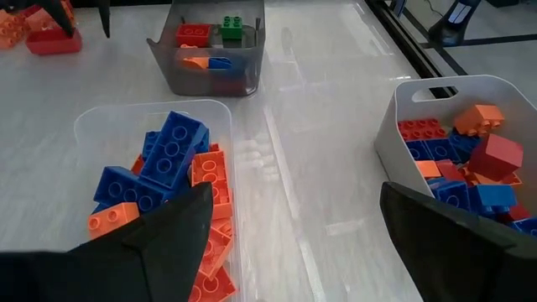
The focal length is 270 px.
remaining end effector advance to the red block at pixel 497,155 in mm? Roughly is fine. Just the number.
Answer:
148
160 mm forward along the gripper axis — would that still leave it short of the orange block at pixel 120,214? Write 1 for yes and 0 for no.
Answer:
0
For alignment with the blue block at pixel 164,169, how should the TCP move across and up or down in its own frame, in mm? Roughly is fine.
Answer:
104 to the left, 44 down
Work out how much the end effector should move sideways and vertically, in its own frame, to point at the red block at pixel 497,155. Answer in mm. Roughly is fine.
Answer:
210 to the right, 40 down
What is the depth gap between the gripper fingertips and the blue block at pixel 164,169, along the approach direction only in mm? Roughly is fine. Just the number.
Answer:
126
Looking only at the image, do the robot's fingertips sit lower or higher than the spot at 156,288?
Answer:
higher
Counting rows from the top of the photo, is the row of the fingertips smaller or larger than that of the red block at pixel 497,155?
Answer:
larger
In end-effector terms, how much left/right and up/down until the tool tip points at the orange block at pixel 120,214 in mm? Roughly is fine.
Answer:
126 to the left, 63 down
